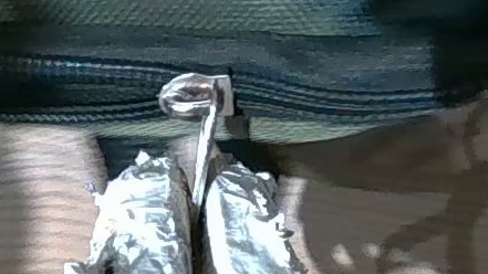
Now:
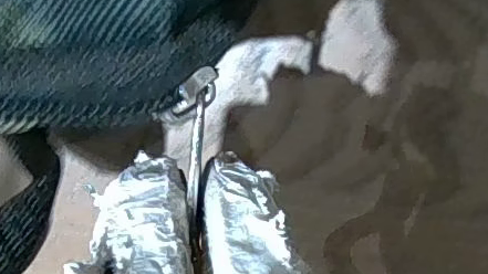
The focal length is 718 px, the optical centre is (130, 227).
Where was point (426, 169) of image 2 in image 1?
out of view
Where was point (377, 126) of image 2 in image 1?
out of view
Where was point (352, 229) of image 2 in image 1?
out of view
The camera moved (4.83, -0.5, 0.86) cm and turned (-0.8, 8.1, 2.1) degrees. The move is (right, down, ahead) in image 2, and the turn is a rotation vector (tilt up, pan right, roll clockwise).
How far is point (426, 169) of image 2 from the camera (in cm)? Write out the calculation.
In image 1: out of view, so can't triangulate
Estimated depth ≈ 27.5 cm
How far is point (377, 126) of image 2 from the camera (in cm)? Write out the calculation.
In image 1: out of view, so can't triangulate
Estimated depth ≈ 27.2 cm
